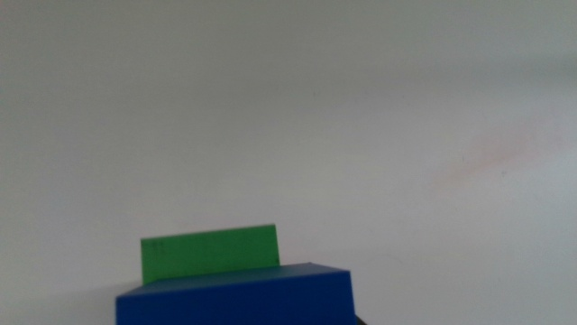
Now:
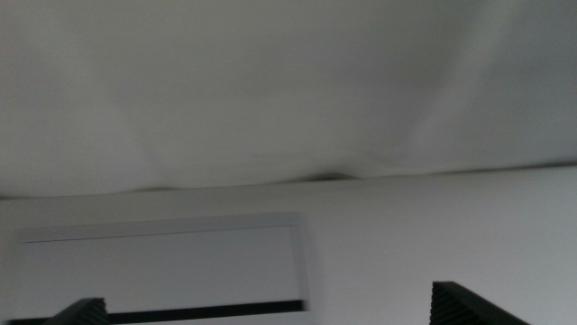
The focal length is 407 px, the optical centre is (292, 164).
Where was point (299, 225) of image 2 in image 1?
out of view
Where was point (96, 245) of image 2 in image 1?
out of view
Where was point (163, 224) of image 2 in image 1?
out of view
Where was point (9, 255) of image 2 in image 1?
out of view
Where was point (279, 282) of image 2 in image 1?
out of view
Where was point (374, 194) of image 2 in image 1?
out of view
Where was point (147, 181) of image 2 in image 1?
out of view
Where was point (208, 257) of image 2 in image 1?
out of view
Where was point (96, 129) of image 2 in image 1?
out of view
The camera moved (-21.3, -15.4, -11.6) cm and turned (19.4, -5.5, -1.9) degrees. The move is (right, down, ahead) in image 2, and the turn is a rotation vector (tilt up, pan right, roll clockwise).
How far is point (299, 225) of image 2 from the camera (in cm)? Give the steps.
Same point in image 1: out of view, so can't triangulate
Depth ≈ 46.4 cm
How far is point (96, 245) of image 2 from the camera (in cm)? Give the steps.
Same point in image 1: out of view, so can't triangulate
Depth ≈ 46.3 cm
